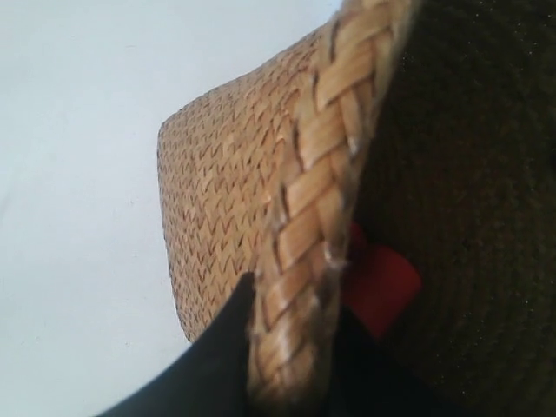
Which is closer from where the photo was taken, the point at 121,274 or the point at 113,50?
the point at 121,274

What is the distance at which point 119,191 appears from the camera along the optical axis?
1.413 feet

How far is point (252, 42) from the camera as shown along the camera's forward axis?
0.573 m

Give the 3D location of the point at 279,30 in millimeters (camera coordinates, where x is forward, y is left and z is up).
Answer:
(593, -4, 219)

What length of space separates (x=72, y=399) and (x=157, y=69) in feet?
1.179

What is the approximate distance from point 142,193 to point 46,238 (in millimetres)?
94

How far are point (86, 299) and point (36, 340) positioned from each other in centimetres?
4.7

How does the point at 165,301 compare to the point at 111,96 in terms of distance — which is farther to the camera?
the point at 111,96

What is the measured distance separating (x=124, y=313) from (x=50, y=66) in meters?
0.303

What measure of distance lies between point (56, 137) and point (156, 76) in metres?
0.136

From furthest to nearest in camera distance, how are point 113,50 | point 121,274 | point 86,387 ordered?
point 113,50
point 121,274
point 86,387

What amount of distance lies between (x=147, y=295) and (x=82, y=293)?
5.4 centimetres

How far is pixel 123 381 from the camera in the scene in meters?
0.346

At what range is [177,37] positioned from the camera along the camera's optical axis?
0.553 metres

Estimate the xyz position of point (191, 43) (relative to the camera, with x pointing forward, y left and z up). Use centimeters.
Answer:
(55.3, 10.9, 18.8)

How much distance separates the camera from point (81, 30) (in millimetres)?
529

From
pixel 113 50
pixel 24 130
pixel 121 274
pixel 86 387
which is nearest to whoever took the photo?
pixel 86 387

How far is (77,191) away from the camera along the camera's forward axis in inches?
16.62

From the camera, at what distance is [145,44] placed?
1.762ft

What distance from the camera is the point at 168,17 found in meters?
0.568

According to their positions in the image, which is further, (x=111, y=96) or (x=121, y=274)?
(x=111, y=96)

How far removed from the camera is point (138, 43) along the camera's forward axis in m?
0.536

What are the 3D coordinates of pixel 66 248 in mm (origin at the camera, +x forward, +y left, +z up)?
(392, 191, -54)
